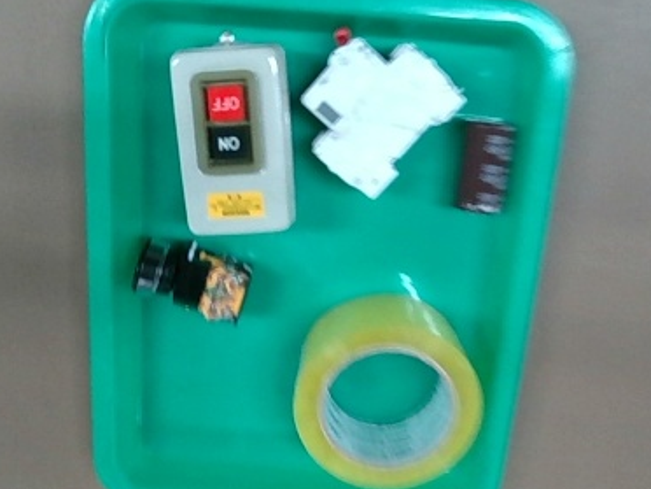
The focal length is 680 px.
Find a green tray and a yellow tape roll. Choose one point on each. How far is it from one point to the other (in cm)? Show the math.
Green tray: pixel (191, 396), depth ~ 44.7 cm
Yellow tape roll: pixel (391, 454), depth ~ 41.7 cm
Gap in the image plane ~ 13.1 cm
Depth gap = 44.7 - 41.7 = 3.0 cm
Distance = sqrt(gap in the image plane**2 + depth gap**2) = sqrt(13.1**2 + 3.0**2) = 13.4 cm
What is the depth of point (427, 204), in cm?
40.7
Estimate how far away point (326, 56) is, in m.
0.376
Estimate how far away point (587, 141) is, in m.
0.393
